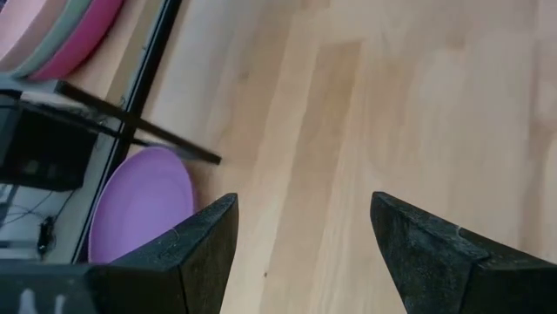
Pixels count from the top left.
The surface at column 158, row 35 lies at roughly four hundred eighty-seven millimetres from the camera.
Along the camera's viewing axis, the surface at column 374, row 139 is two hundred fifty-eight millimetres out.
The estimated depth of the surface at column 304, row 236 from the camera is two hundred sixty-four millimetres.
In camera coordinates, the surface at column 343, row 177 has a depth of two hundred sixty-three millimetres.
